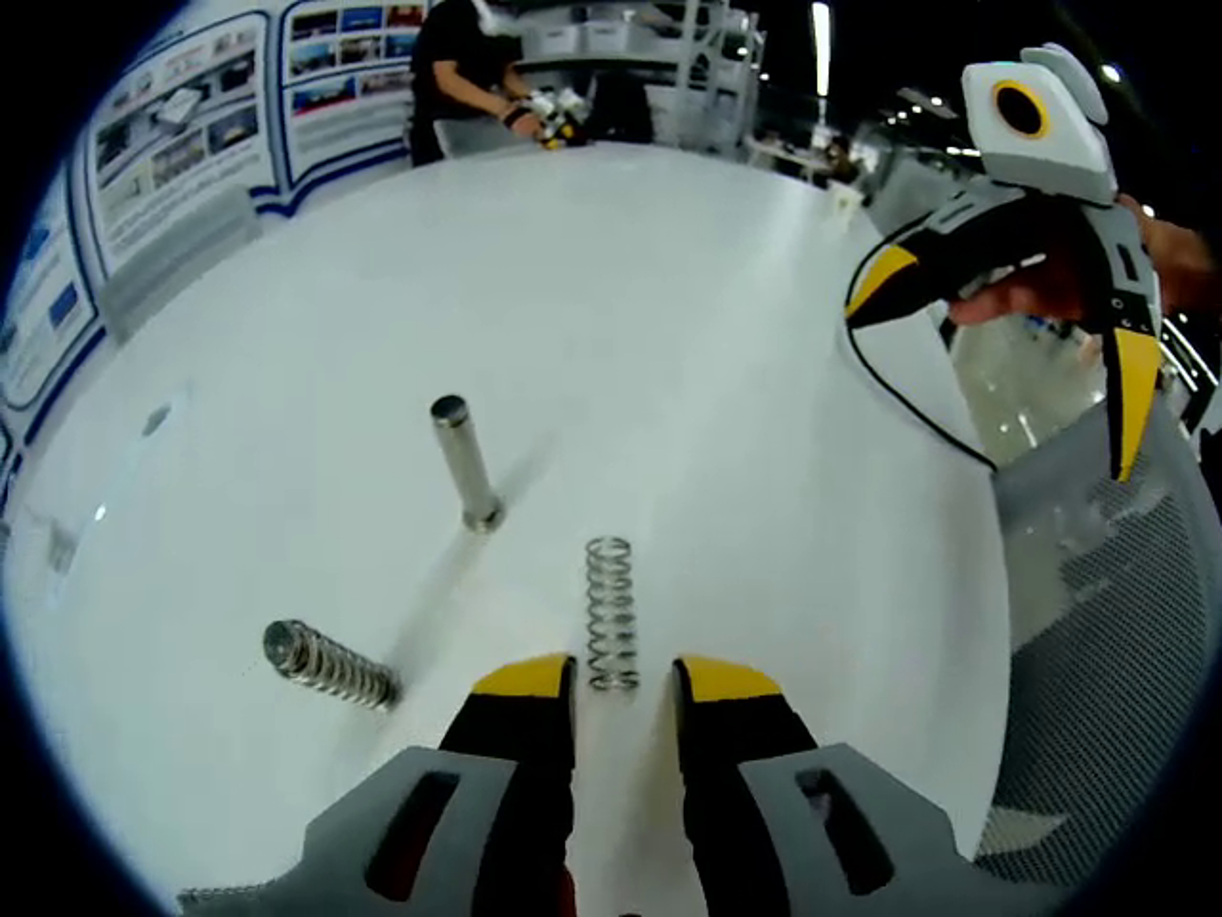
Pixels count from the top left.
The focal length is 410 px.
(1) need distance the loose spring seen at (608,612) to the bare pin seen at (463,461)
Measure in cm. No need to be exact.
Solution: 7
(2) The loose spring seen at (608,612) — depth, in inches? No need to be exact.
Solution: 5
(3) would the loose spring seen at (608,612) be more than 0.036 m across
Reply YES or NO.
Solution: NO
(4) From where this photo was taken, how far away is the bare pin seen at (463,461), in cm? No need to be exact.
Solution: 12
